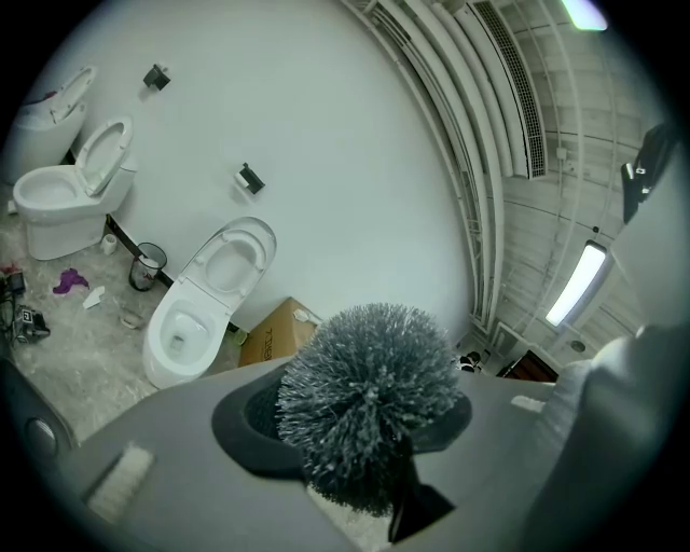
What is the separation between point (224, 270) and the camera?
0.804m

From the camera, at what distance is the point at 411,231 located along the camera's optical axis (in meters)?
1.438

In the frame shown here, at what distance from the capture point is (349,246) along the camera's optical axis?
4.203 feet

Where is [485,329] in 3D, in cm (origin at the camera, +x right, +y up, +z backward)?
(288.0, -113.3, -262.7)

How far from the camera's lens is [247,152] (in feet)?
2.525

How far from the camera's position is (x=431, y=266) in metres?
1.746

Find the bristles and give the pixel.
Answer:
(367, 400)

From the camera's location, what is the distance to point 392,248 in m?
1.440

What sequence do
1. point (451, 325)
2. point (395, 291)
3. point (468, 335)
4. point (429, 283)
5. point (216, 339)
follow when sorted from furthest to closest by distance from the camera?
point (468, 335), point (451, 325), point (429, 283), point (395, 291), point (216, 339)

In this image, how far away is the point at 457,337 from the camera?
3139mm

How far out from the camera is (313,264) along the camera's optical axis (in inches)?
48.60

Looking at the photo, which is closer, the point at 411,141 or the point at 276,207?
the point at 276,207

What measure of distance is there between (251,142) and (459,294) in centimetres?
310.0

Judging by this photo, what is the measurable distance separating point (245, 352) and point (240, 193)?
115.3 centimetres

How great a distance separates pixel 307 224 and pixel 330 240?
0.685 ft

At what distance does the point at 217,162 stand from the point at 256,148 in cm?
25.5

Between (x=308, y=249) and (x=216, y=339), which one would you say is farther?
(x=308, y=249)

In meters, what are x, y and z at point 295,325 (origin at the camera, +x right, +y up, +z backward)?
(-0.328, -0.344, -1.046)
